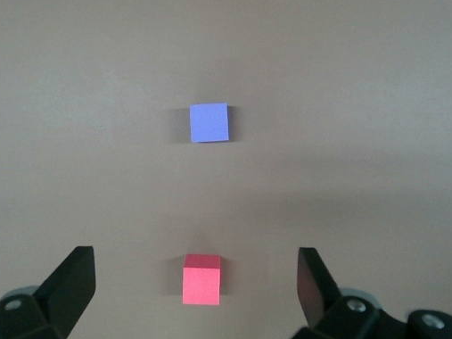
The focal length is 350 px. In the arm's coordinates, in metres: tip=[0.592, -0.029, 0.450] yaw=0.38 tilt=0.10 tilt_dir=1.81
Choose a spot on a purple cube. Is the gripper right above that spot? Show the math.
Purple cube: pixel (209, 117)
Going straight down, the gripper lands at: (209, 174)
Error right in the picture: about 0.004 m
Error up in the picture: about 0.097 m
Picture right, in the arm's axes = (cos(yaw), sin(yaw)) = (cos(0.38), sin(0.38)) = (0.929, 0.371)
Picture up, in the arm's axes = (-sin(yaw), cos(yaw)) = (-0.371, 0.929)
Move = error right * picture right + error up * picture up = 0.004 * (0.929, 0.371) + 0.097 * (-0.371, 0.929) = (-0.032, 0.092) m
Target = tip + move = (0.592, -0.029) + (-0.032, 0.092) = (0.560, 0.063) m
Distance to move = sqrt((-0.032)^2 + 0.092^2) = 0.097 m
Lined up (within 0.02 m)? 0.097 >= 0.02, so no
